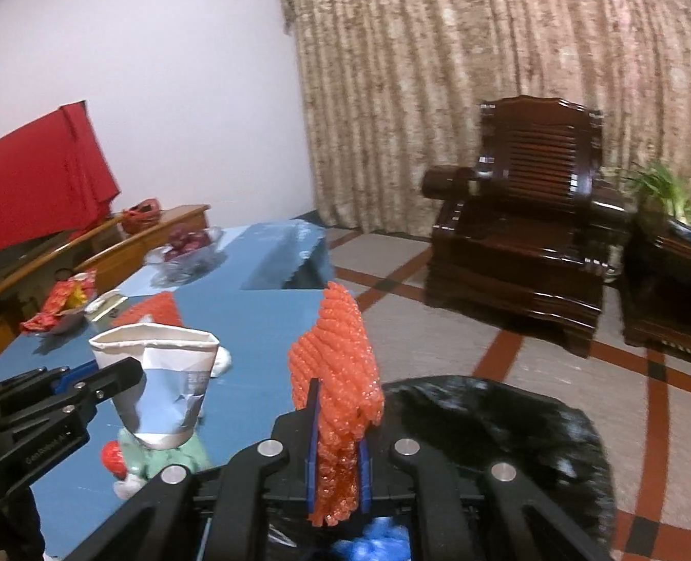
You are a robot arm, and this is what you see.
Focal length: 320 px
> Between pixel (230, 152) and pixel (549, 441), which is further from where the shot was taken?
pixel (230, 152)
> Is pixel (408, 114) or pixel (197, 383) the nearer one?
pixel (197, 383)
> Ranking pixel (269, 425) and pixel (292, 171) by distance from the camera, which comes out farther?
pixel (292, 171)
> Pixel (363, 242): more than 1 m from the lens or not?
yes
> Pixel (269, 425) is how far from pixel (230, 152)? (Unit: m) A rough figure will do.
2.2 m
